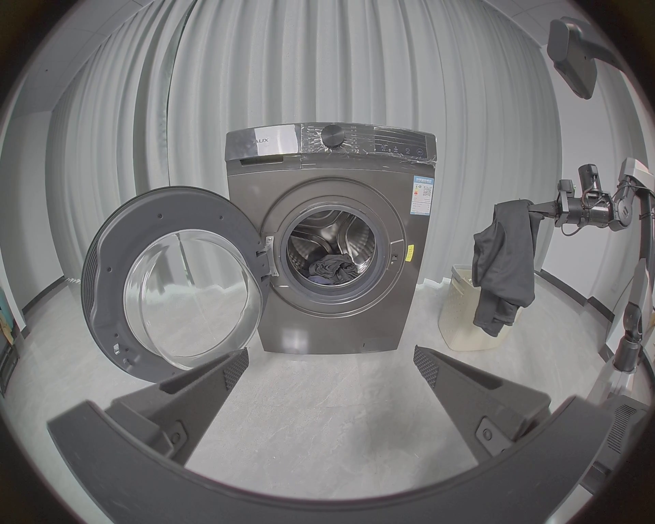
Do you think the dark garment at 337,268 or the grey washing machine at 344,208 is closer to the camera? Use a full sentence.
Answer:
Between the dark garment at 337,268 and the grey washing machine at 344,208, the one closer to the camera is the grey washing machine.
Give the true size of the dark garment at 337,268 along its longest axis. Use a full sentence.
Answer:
The span of the dark garment at 337,268 along its longest direction is 19.6 centimetres.
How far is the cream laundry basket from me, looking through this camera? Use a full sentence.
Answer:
The estimated depth of the cream laundry basket from the camera is 65.7 centimetres.
